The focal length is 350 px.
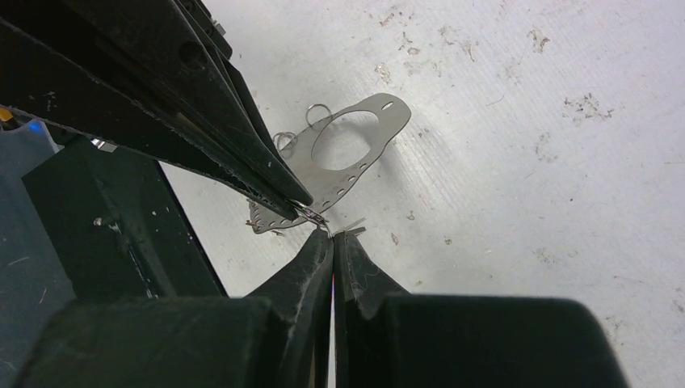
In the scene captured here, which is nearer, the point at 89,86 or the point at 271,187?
the point at 89,86

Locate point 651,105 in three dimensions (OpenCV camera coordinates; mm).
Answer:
(253, -71, 281)

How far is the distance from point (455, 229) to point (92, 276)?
346mm

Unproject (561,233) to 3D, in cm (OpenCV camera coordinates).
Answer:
(18.0, 3.3, 28.4)

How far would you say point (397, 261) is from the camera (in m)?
0.30

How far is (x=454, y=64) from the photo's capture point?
30.7cm

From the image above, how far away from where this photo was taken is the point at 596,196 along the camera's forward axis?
0.28 metres

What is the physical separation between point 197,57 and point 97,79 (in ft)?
0.10

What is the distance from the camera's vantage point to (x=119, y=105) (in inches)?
4.15

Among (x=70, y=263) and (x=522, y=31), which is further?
(x=70, y=263)

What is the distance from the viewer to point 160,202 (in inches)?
13.27

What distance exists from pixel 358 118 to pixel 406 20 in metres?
0.10

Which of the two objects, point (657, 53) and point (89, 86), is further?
point (657, 53)

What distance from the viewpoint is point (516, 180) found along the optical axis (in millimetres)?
292

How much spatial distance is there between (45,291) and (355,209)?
0.32m

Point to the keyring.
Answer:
[307, 113]

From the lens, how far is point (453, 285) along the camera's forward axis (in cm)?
29.2

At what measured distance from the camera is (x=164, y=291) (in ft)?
1.08
